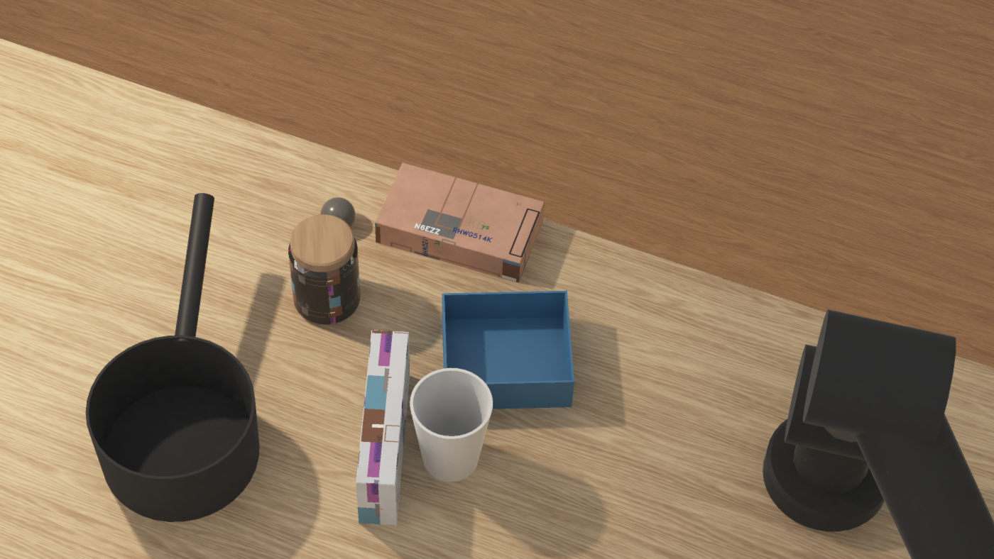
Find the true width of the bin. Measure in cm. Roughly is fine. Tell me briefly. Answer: 14 cm wide.
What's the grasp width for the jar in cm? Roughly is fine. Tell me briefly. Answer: 7 cm or so.
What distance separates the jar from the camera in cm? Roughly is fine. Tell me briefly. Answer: About 203 cm.
